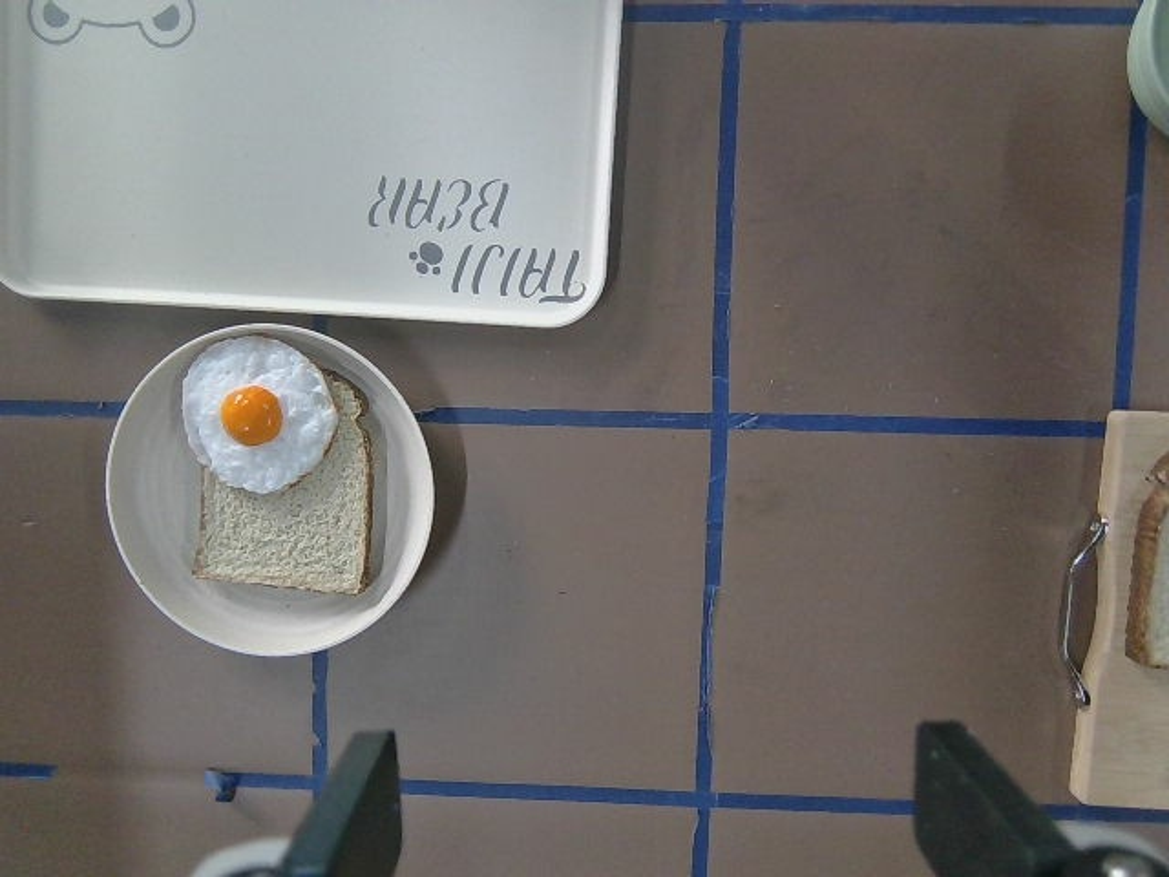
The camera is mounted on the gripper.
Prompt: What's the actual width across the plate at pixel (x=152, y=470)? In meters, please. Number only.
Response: 0.195

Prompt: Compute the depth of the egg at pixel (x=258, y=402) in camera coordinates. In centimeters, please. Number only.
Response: 48.6

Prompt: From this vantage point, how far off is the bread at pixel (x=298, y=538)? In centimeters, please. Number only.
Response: 50.9

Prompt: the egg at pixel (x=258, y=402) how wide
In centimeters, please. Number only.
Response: 9.0

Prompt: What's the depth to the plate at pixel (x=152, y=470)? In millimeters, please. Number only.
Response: 514

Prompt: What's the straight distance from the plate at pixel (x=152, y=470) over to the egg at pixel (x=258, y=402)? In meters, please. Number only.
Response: 0.090

